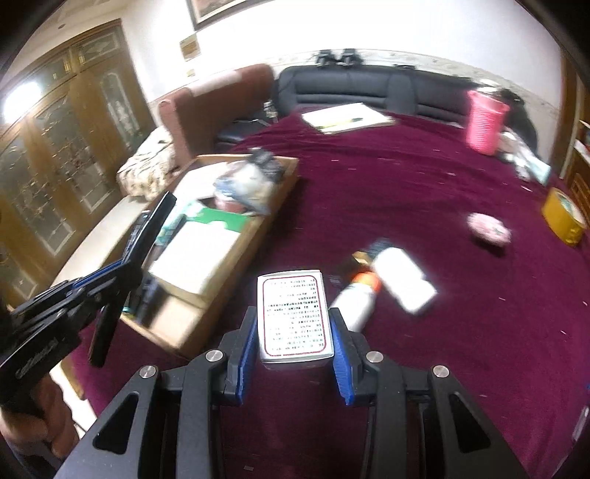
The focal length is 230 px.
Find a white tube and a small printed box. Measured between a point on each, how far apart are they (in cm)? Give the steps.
White tube: pixel (403, 278), depth ≈ 18.0 cm
Small printed box: pixel (292, 316), depth ≈ 10.4 cm
Offset in the image plane ≈ 9.8 cm
Depth offset = 18.0 − 10.4 = 7.6 cm
Total distance = √(offset in the image plane² + depth offset²) = √(9.8² + 7.6²) = 12.4 cm
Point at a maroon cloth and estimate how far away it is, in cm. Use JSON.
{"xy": [442, 192], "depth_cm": 28.3}
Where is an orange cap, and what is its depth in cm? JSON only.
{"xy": [368, 281], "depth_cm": 19.5}
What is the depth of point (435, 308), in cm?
18.2
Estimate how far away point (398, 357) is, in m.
0.16
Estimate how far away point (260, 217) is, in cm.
24.6
